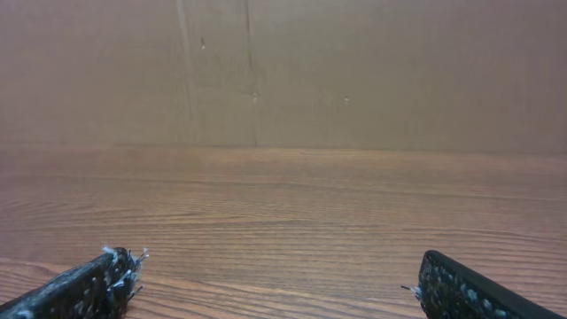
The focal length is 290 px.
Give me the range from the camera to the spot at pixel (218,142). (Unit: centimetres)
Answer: Close to 66.8 centimetres.
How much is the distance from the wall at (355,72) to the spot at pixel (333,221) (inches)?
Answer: Straight line: 12.1 inches.
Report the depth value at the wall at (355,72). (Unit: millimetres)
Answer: 556 millimetres, roughly.
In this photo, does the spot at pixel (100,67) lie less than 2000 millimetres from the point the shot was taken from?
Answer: yes
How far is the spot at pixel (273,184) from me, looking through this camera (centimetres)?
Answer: Estimated at 50.2 centimetres.
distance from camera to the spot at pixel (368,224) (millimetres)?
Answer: I'd say 394 millimetres.
